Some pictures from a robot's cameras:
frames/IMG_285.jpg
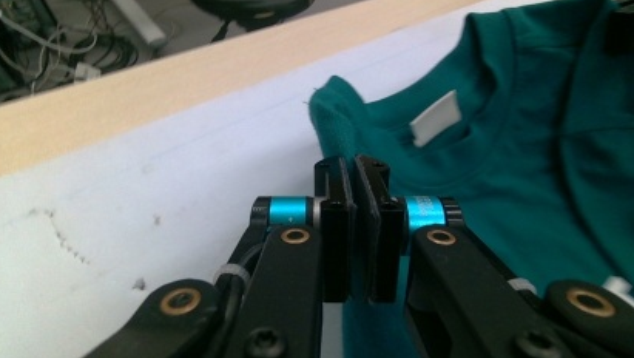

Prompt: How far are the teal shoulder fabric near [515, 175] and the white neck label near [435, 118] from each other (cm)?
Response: 6.3

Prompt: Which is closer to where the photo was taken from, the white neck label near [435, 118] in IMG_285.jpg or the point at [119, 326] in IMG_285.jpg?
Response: point at [119, 326] in IMG_285.jpg

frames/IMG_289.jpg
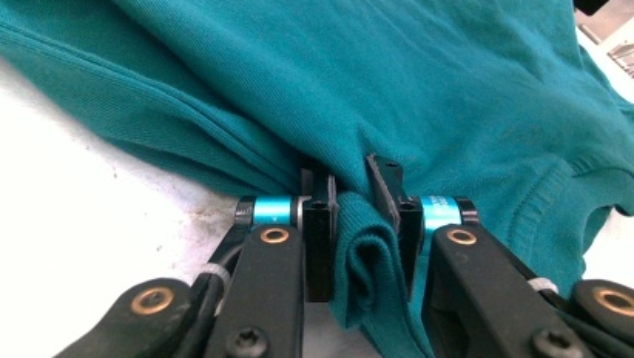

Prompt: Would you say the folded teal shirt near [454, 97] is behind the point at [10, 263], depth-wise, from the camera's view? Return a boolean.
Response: true

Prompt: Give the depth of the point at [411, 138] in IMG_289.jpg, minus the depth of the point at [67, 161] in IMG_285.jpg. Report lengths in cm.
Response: -5.4

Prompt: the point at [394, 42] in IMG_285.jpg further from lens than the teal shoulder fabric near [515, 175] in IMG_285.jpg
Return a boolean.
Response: true

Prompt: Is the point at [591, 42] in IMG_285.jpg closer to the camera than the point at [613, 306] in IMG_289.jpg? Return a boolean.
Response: false

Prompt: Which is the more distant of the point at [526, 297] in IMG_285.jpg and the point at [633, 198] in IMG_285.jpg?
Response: point at [633, 198] in IMG_285.jpg

